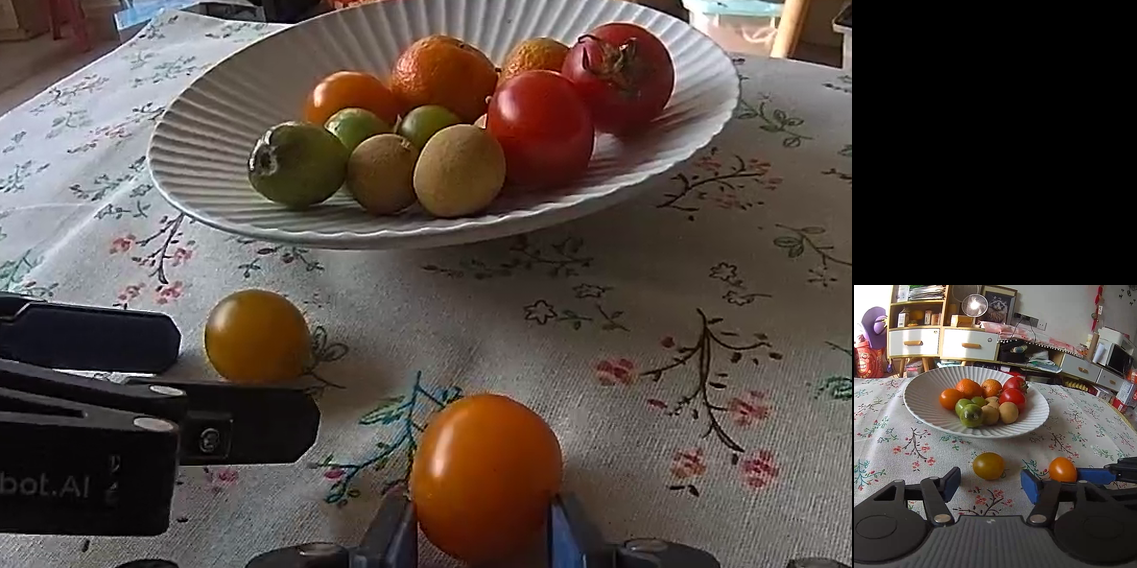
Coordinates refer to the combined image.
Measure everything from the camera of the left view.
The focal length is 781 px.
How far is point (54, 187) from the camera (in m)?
0.327
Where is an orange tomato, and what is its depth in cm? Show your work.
Location: (484, 477)
Edge pixels: (451, 557), (517, 401)
Size in pixels = sqrt((517 - 451)^2 + (557 - 401)^2) = 169 px
True size: about 3.1 cm
Distance from the camera = focal length * true size / size in pixels = 781 * 3.1 / 169 = 14.3 cm
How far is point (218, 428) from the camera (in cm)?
14.2
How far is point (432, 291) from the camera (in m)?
0.235
